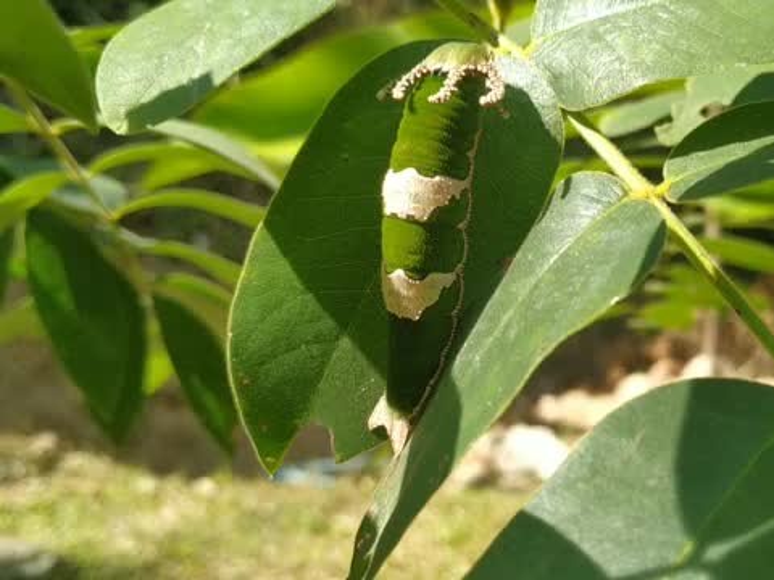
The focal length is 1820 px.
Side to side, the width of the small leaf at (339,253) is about 1.0 inches.
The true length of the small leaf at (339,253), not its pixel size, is 1.9 inches.
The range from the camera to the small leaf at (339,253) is 7.8 inches.
